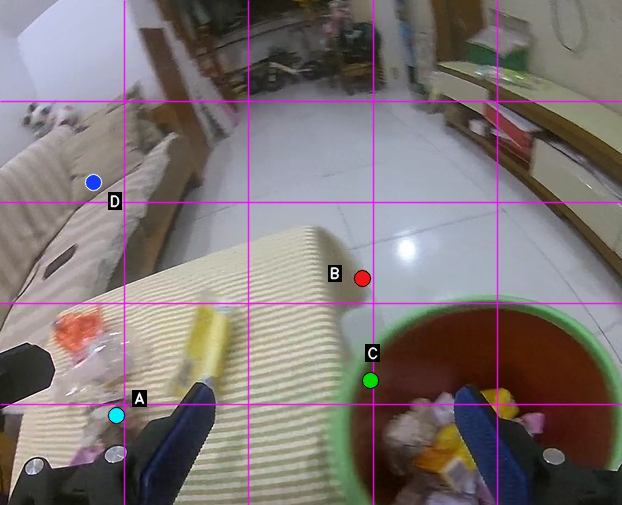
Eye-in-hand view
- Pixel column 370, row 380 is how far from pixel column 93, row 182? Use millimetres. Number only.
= 1634
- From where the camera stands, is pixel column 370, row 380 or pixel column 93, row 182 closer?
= pixel column 370, row 380
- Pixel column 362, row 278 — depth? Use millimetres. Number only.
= 583
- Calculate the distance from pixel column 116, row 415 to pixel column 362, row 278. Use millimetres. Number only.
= 454
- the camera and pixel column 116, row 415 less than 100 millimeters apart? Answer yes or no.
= No
